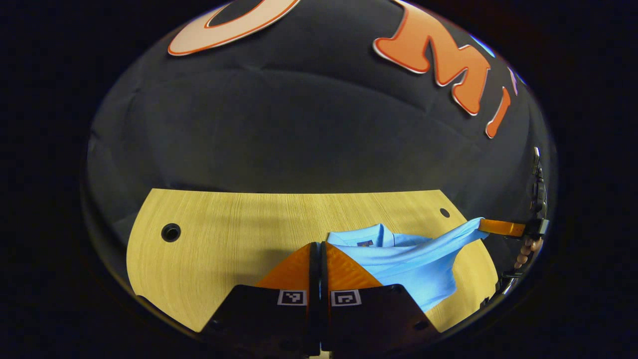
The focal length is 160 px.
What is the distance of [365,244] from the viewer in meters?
0.310

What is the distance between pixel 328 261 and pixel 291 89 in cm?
25.0

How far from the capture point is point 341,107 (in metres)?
0.237

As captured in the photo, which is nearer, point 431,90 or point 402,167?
point 431,90

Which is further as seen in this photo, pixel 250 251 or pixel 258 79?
pixel 250 251

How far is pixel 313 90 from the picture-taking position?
20.8 centimetres

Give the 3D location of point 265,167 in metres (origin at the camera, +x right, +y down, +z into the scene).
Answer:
(-0.106, -0.036, 0.310)

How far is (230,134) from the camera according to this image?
233 mm

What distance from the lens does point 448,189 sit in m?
0.553

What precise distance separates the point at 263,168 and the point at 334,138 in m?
0.157

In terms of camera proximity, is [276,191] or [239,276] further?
[276,191]

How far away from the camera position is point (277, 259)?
0.822ft

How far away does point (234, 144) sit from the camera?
0.823 ft

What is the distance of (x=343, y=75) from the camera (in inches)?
7.48

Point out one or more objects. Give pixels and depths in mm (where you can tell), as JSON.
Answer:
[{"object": "collar", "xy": [371, 235], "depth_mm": 330}, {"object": "light blue polo shirt", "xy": [408, 264]}, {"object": "wooden table", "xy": [224, 234], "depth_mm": 262}]

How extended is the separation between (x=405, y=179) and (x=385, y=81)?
0.346 m

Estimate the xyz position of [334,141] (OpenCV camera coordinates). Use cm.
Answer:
(3.2, -9.1, 29.1)

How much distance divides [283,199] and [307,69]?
1.031 ft
